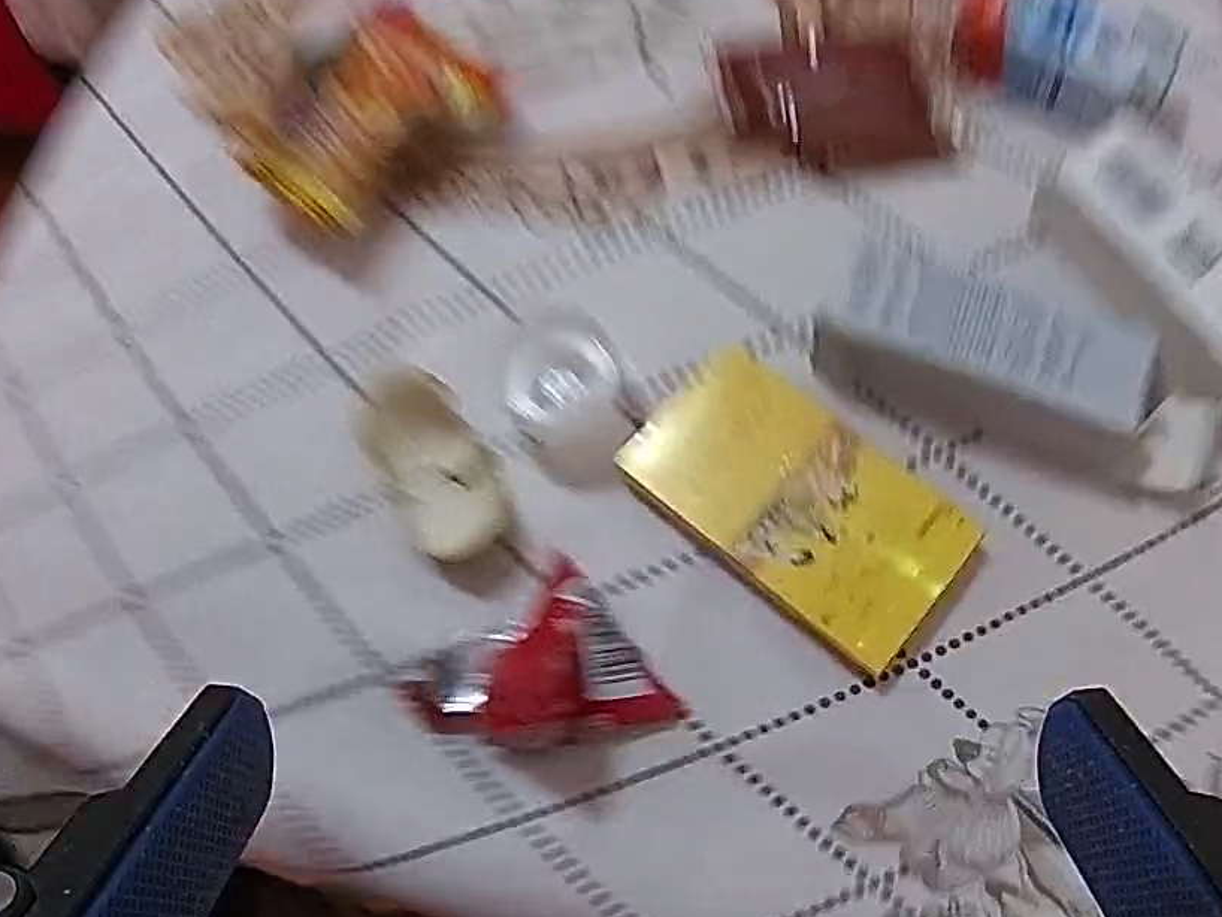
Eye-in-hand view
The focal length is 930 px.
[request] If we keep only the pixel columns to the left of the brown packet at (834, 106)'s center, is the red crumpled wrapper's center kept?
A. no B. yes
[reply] B.
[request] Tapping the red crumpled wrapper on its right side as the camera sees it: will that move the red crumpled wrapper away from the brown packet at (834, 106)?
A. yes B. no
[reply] A.
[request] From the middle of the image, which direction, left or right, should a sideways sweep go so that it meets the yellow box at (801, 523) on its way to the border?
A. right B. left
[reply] A.
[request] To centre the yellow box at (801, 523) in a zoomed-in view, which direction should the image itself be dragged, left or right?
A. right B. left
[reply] B.
